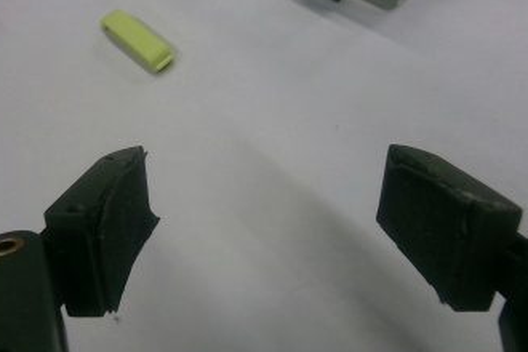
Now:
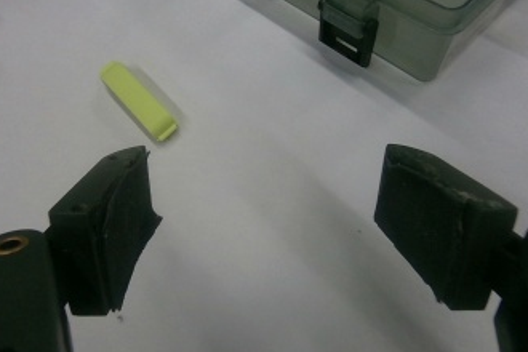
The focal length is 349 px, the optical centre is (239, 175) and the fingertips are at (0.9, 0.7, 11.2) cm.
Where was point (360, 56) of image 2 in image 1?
out of view
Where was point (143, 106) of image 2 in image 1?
[141, 40]
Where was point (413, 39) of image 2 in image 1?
out of view
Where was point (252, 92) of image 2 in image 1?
[240, 29]
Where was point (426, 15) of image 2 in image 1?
out of view
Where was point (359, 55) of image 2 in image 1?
out of view
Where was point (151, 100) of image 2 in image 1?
[148, 35]
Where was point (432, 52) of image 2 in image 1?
out of view
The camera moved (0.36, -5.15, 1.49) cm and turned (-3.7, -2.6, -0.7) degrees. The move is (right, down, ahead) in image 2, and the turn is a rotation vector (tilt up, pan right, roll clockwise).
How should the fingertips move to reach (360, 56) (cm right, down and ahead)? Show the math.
Match in image 1: out of view, so can't triangulate
Estimated depth ≈ 14.8 cm
Right of the camera = (x - centre x) · depth / focal length = (360 - 239) · 14.8 / 349 = 5.1 cm
Down from the camera = (y - centre y) · depth / focal length = (56 - 175) · 14.8 / 349 = -5.0 cm
Offset = (right, down, depth) - fingertips = (5.1, -5.0, 14.8) - (0.9, 0.7, 11.2) = (4.2, -5.7, 3.6) cm
Would closing now pinch that exact spot? no
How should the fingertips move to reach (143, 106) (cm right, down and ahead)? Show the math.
Match in image 1: (141, 40)
Lens distortion: small
Corrected for the turn = (141, 40) rotated by (3.7, 2.6, 0.7) degrees = (157, 14)
Disparity in y = 14 - 106 = -92 px
Pixels from centre = 14 - 175 = -161 px
Depth = (focal length · move down - pixels from centre · move ahead) / disparity = (349 · (-5.15) - (-161) · 1.49) / (-92) = (-1797.35 - (-239.89)) / (-92) = -1557.46 / (-92) = 16.9 cm
Right of the camera = (x - centre x) · depth / focal length = (143 - 239) · 16.9 / 349 = -4.6 cm
Down from the camera = (y - centre y) · depth / focal length = (106 - 175) · 16.9 / 349 = -3.3 cm
Offset = (right, down, depth) - fingertips = (-4.6, -3.3, 16.9) - (0.9, 0.7, 11.2) = (-5.5, -4.0, 5.7) cm
Would closing now pinch that exact spot? no
